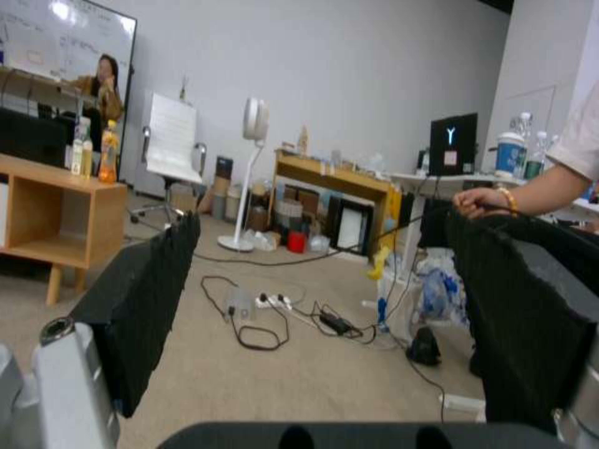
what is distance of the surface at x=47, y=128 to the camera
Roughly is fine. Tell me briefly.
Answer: 136 centimetres from the camera.
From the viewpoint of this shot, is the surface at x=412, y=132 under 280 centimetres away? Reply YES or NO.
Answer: NO
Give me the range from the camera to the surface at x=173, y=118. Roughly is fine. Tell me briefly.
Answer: The depth is 296 centimetres.
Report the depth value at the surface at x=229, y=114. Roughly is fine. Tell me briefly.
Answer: About 418 centimetres from the camera.
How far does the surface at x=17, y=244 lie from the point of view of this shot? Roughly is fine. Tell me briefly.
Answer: It's about 118 centimetres away.
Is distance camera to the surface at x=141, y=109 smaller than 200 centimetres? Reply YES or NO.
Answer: NO
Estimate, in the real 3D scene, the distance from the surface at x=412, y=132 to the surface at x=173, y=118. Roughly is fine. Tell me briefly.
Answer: Best guess: 347 centimetres.
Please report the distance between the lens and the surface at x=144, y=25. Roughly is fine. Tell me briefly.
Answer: Close to 389 centimetres.
